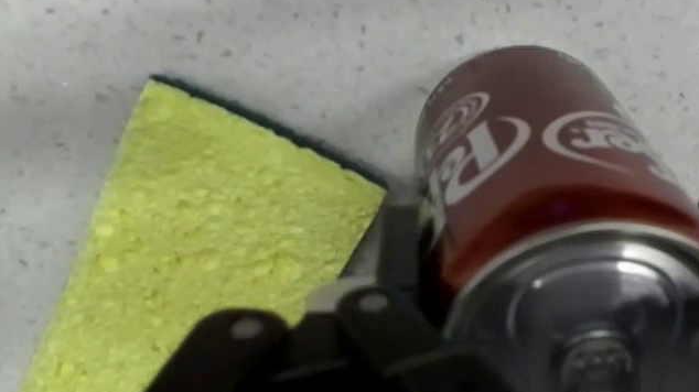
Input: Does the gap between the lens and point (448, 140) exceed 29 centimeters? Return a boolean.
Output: false
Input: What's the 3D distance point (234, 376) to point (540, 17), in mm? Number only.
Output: 146
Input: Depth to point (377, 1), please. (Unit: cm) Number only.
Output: 21.5
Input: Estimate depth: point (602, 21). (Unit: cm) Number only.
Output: 21.5
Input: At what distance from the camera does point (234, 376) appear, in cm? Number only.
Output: 10.8
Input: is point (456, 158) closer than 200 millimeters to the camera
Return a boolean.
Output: true
